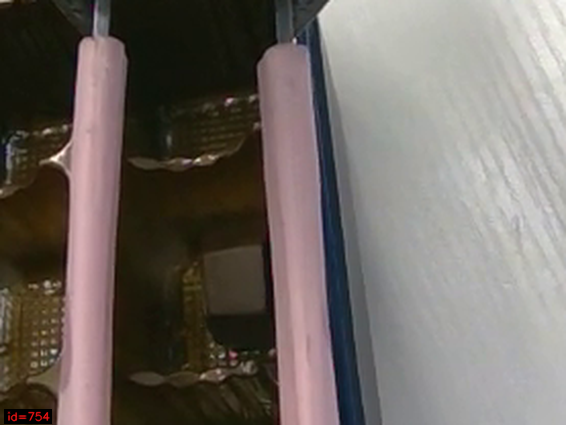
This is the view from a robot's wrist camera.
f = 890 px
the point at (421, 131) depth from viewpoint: 22.3 cm
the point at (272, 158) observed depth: 12.1 cm
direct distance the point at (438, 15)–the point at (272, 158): 12.1 cm
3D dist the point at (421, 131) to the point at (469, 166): 1.4 cm
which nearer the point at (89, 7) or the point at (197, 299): The point at (89, 7)
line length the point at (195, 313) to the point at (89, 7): 9.7 cm
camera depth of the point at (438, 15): 22.7 cm
